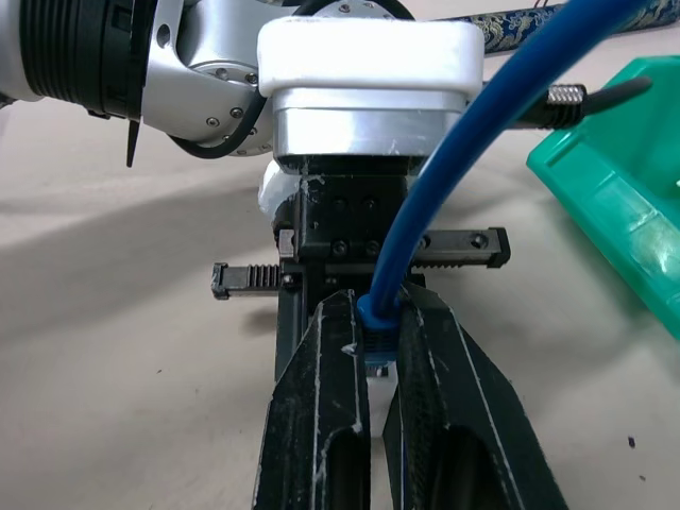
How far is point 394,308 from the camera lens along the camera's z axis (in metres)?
0.088

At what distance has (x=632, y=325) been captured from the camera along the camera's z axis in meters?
0.164

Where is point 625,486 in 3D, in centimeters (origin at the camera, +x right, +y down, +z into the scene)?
(8.6, 6.8, 12.2)

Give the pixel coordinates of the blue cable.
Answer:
[431,186]

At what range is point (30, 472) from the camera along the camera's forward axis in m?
0.131

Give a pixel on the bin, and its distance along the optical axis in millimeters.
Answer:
(621,186), 178 millimeters

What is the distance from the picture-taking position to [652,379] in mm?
147

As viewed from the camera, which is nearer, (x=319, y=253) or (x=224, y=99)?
(x=319, y=253)

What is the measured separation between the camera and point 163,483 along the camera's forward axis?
0.128 meters

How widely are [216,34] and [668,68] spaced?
0.647 ft

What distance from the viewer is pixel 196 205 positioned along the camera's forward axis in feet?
0.774

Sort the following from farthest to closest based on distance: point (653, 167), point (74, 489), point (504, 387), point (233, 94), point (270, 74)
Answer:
point (653, 167) → point (233, 94) → point (74, 489) → point (270, 74) → point (504, 387)

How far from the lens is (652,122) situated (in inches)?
7.87

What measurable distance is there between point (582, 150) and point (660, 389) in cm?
11.0

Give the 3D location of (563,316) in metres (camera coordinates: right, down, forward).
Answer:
(0.094, 0.024, 0.169)

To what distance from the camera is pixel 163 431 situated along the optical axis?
0.140m

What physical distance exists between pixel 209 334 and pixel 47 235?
124mm
